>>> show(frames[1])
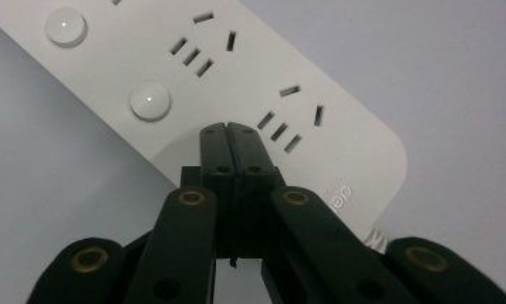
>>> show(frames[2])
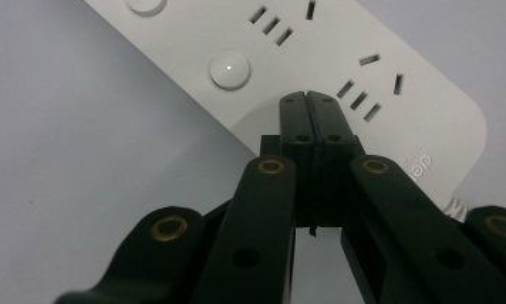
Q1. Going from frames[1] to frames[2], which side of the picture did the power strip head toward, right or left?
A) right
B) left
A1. A) right

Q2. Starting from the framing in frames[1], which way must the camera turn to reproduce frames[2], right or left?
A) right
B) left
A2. B) left

